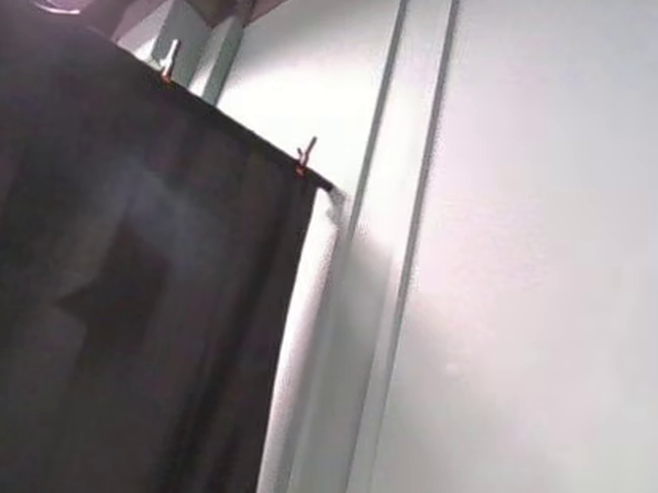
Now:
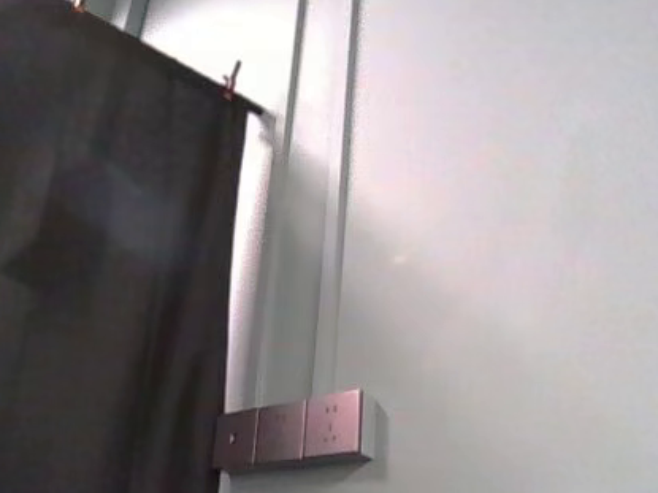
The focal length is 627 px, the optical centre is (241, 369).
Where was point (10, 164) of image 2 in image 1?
[79, 220]
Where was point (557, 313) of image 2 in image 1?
[610, 460]
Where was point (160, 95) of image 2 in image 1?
[234, 164]
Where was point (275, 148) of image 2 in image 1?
[340, 227]
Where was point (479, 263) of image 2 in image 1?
[534, 390]
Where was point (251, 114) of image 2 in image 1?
[320, 190]
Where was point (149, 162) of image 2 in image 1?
[214, 229]
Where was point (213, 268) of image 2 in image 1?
[262, 341]
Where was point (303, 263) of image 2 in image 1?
[353, 351]
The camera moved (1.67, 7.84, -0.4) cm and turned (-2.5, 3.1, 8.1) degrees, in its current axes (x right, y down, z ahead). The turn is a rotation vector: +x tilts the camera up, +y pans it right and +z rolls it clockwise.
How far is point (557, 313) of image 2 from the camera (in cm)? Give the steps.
In image 1: (610, 460)
Lens distortion: small
Without the rotation = (610, 460) rotated by (2.5, -3.1, -8.1) degrees = (571, 381)
Parallax in y = 381 - 313 = 68 px
Pixels from centre = 381 - 369 = 12 px
Depth = (focal length · move down - pixels from centre · move ahead) / parallax = (627 · 7.84 - 12 · (-0.4)) / 68 = (4915.68 - (-4.8)) / 68 = 4920.48 / 68 = 72.4 cm
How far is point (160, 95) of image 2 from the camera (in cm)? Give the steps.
In image 1: (234, 164)
Lens distortion: small
Without the rotation = (234, 164) rotated by (2.5, -3.1, -8.1) degrees = (168, 138)
Parallax in y = 138 - 95 = 43 px
Pixels from centre = 138 - 369 = -231 px
Depth = (focal length · move down - pixels from centre · move ahead) / parallax = (627 · 7.84 - (-231) · (-0.4)) / 43 = (4915.68 - 92.4) / 43 = 4823.28 / 43 = 112.2 cm
